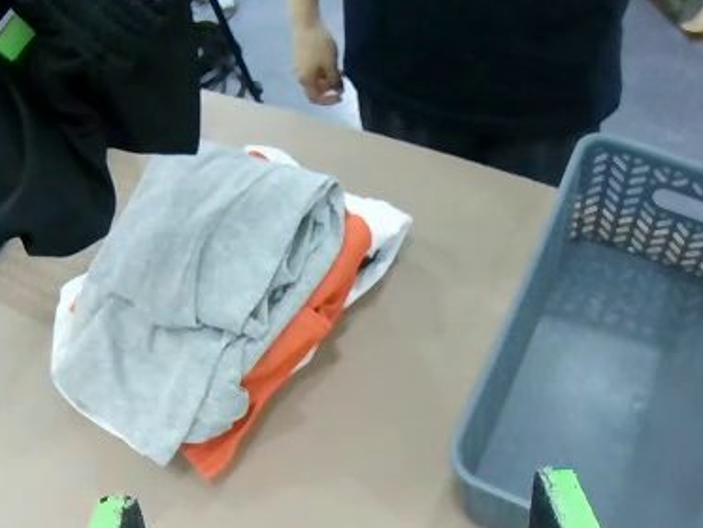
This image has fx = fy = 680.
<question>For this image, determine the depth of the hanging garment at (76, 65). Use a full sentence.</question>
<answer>Relative to the camera, the hanging garment at (76, 65) sits at a depth of 32.5 centimetres.</answer>
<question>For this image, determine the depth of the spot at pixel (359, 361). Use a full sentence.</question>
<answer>Relative to the camera, the spot at pixel (359, 361) sits at a depth of 56.9 centimetres.</answer>
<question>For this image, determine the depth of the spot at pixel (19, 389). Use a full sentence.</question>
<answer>Relative to the camera, the spot at pixel (19, 389) sits at a depth of 59.1 centimetres.</answer>
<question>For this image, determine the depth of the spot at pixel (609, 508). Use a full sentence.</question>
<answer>Relative to the camera, the spot at pixel (609, 508) sits at a depth of 46.9 centimetres.</answer>
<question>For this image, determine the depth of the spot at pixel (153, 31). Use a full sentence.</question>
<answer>Relative to the camera, the spot at pixel (153, 31) sits at a depth of 33.5 centimetres.</answer>
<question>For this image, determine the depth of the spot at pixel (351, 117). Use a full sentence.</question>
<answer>Relative to the camera, the spot at pixel (351, 117) sits at a depth of 199.6 centimetres.</answer>
